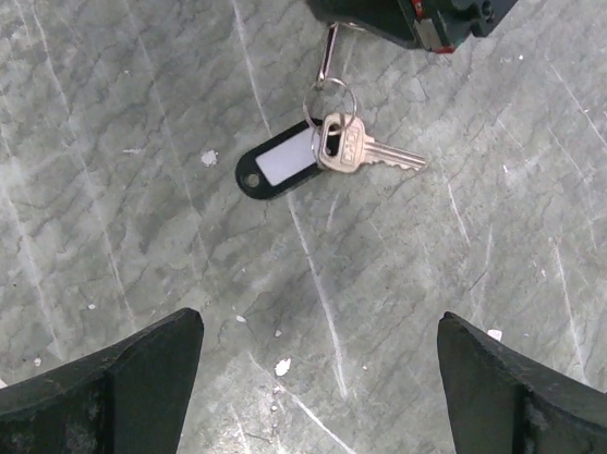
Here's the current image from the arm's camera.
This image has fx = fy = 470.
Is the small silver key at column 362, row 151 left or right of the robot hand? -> I'm going with right.
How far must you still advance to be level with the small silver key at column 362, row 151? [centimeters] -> Looks like 9.1 cm.
